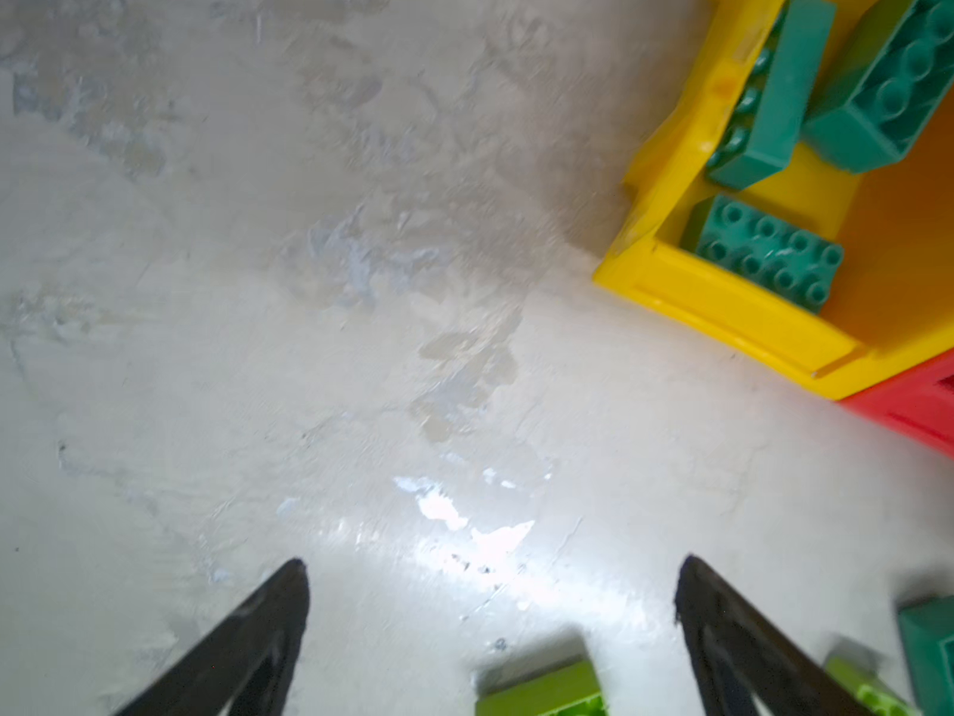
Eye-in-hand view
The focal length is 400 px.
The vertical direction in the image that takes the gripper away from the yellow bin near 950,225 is down.
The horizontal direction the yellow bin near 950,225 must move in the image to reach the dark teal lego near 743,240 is left.
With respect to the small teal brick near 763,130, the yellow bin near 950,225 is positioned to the right in the frame.
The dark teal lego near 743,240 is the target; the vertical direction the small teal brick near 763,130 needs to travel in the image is down.
